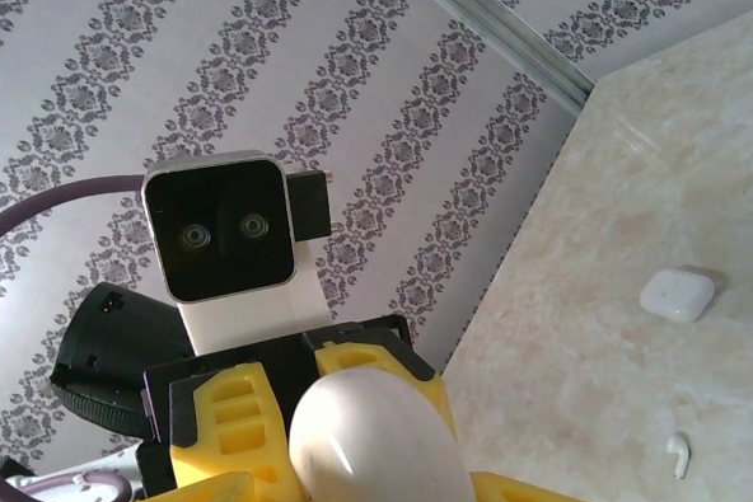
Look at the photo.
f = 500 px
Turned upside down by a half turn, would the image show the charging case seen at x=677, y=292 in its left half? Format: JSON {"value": "yes"}
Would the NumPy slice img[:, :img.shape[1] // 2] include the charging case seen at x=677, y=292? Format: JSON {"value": "no"}
